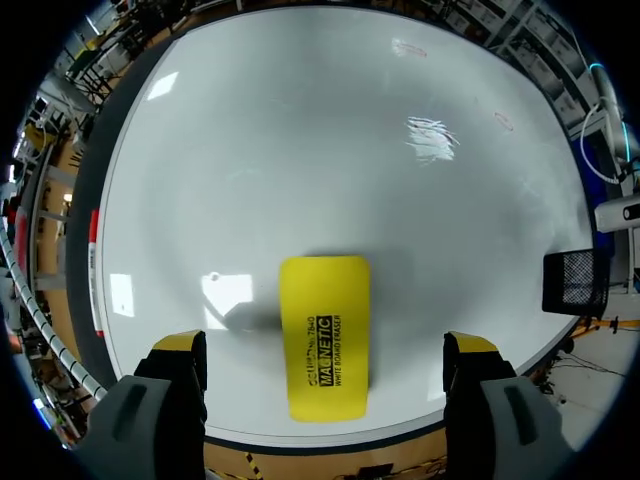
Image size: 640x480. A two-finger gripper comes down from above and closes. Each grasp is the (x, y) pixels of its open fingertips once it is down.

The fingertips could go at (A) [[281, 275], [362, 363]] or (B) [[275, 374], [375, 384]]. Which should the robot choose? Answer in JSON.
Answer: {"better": "B", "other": "too_narrow"}

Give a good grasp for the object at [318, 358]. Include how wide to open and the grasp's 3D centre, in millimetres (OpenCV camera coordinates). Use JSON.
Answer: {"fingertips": [[271, 342], [376, 338]], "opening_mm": 69, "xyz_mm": [0, 62, 125]}

